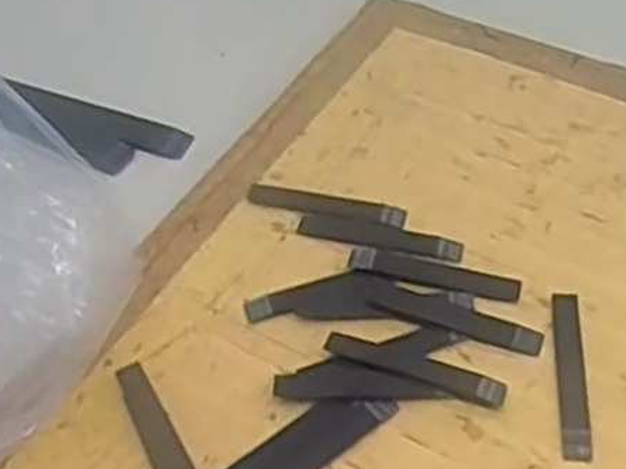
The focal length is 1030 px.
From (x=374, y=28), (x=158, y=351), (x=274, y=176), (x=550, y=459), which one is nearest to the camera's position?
(x=550, y=459)

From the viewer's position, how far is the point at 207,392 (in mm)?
340

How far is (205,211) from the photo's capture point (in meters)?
0.394

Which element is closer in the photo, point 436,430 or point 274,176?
point 436,430

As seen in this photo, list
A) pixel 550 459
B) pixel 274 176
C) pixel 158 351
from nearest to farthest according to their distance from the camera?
1. pixel 550 459
2. pixel 158 351
3. pixel 274 176

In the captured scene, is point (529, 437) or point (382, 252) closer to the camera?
point (529, 437)

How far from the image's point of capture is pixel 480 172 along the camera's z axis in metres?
0.398

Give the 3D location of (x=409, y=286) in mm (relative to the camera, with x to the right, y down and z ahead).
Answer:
(34, 18, 360)

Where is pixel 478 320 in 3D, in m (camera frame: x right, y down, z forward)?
(0.056, 0.029, 0.350)

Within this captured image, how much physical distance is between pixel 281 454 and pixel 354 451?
23 millimetres

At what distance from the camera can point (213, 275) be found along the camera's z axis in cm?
37.2

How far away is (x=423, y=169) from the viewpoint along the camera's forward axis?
0.401 metres

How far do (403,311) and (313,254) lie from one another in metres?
0.042

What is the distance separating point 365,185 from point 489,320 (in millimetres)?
78

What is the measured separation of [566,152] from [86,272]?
0.191m

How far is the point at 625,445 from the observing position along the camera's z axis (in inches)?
12.54

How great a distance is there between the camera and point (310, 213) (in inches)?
15.36

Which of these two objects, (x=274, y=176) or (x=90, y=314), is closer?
(x=90, y=314)

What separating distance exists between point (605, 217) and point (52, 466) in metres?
0.212

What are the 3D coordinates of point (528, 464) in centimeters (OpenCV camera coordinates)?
(6.6, 7.0, 31.7)

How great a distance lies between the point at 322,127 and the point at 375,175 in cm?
3.7

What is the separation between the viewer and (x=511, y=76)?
436 mm

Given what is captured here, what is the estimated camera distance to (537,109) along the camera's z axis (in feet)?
1.382
